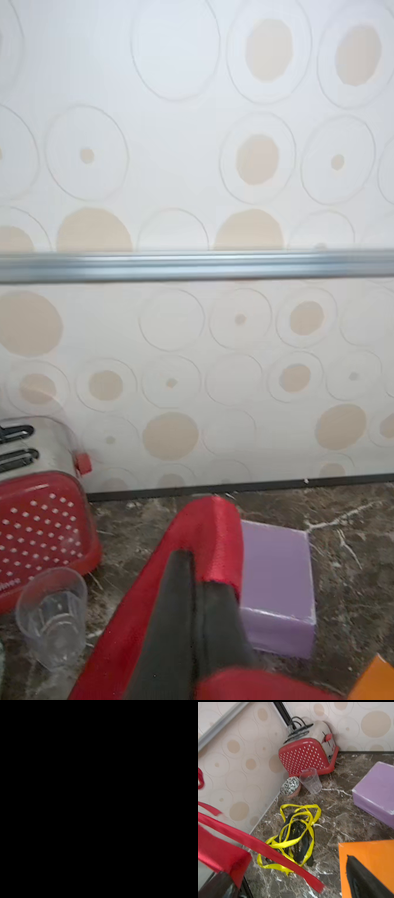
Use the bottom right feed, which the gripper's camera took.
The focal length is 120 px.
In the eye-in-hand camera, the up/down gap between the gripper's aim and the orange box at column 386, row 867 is 130 mm down.
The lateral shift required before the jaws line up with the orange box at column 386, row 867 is 170 mm to the right.
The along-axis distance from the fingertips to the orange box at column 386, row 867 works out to 87 mm.
